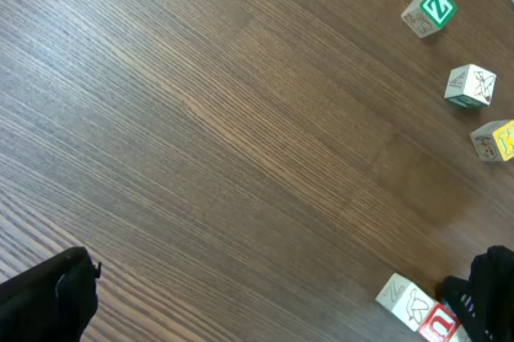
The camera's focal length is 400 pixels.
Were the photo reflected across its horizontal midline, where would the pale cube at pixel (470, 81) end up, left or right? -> right
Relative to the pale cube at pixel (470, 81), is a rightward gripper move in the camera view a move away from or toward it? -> toward
